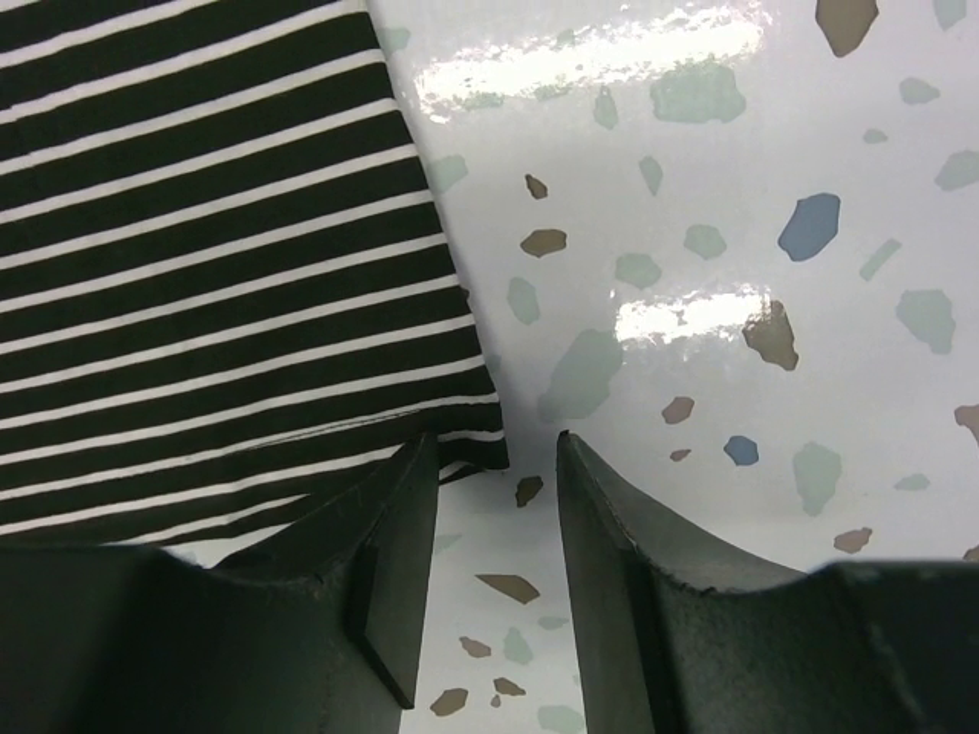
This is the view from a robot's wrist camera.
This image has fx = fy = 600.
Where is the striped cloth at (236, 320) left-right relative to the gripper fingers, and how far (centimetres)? 6.4 centimetres to the left.
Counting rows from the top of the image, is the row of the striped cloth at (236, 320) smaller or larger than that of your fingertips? The row number is smaller for the striped cloth at (236, 320).
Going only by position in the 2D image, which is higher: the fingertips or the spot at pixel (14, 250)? In the 2D image, the spot at pixel (14, 250) appears higher than the fingertips.
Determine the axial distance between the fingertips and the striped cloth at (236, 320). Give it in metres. 0.022 metres or so.
